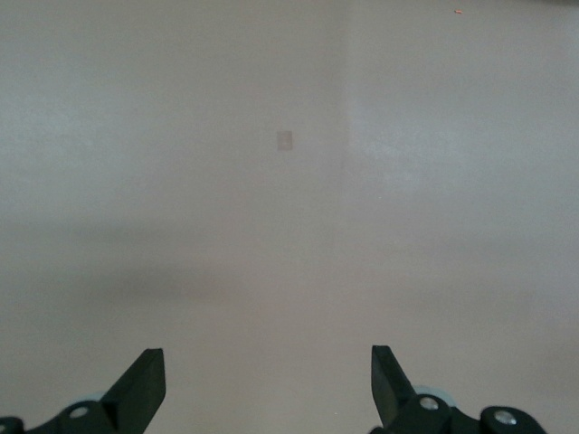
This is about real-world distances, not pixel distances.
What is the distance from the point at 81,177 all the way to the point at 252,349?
15.11 inches

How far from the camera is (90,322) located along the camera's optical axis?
1.831 feet

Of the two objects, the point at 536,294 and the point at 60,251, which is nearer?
the point at 60,251

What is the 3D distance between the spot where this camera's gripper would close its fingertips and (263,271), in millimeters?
408

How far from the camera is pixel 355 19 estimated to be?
0.538m

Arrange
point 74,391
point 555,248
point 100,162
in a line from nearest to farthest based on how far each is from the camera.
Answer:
1. point 100,162
2. point 74,391
3. point 555,248

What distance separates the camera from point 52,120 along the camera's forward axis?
519 mm

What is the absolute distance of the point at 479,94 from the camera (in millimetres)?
566

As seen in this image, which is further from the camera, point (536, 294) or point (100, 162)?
point (536, 294)

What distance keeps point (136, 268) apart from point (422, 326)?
48.7 centimetres

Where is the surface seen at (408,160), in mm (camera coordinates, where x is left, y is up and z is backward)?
(-189, 98, -569)

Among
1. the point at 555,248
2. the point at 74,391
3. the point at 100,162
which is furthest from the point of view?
the point at 555,248

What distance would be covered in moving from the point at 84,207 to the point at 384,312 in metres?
0.511

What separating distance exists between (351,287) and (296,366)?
16.4 cm

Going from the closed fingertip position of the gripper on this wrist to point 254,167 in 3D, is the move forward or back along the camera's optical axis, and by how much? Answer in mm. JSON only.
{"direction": "forward", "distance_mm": 386}

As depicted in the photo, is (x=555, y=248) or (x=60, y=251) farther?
(x=555, y=248)

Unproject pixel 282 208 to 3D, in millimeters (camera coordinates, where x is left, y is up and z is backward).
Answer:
(15, 20, -561)

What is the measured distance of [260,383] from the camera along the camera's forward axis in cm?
59.3

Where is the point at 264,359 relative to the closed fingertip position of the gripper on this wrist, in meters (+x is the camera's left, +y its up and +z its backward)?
(0.036, -0.171, -0.424)

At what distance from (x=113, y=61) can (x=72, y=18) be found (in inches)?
3.10

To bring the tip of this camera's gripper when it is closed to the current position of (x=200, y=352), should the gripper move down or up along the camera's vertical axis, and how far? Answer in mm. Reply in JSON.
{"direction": "down", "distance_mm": 155}

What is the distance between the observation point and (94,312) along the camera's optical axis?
557 millimetres

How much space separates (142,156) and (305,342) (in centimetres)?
39.7

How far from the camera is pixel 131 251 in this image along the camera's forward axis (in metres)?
0.551

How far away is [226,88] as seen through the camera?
534 mm

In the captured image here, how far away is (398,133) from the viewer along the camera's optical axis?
56.2 centimetres

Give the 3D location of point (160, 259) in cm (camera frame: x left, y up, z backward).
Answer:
(20.9, -6.1, -55.5)
